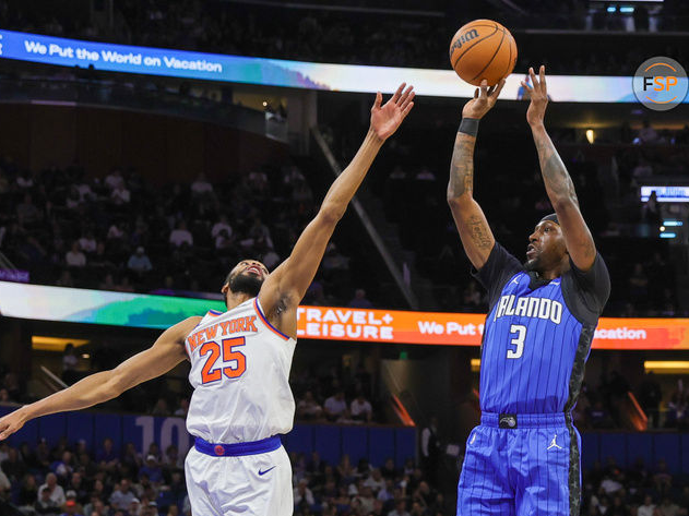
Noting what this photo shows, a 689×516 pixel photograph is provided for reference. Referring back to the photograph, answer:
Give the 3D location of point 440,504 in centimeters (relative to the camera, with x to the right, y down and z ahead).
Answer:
(175, 450, 2083)

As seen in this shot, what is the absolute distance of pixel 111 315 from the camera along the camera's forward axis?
76.3ft

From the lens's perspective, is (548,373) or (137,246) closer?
(548,373)

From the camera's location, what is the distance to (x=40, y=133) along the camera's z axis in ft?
100

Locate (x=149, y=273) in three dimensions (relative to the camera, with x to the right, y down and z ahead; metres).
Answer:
(-4.15, 0.32, 24.21)

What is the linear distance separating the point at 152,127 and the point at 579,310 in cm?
2721

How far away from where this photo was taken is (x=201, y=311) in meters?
23.9

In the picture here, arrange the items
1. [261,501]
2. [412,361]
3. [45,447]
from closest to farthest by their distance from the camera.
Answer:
[261,501], [45,447], [412,361]

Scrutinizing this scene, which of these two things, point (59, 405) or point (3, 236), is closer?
point (59, 405)

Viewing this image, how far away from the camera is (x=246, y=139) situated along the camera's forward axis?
32.8 m

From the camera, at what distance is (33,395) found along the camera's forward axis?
2231 centimetres

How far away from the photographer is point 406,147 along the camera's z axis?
105ft

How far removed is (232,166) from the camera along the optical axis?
107ft

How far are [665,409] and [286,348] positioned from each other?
68.9ft

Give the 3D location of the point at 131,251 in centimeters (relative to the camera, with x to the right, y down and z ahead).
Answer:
(-462, -14, 2473)

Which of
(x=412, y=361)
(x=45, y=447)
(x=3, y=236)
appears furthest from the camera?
(x=412, y=361)

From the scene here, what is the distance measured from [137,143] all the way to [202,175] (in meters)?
3.80

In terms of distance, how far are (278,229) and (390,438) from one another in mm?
6064

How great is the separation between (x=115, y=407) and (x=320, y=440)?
4171mm

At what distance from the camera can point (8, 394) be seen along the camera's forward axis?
20.9 metres

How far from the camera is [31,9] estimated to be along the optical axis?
106ft

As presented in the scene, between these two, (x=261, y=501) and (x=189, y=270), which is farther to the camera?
(x=189, y=270)

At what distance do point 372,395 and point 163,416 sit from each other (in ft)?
19.8
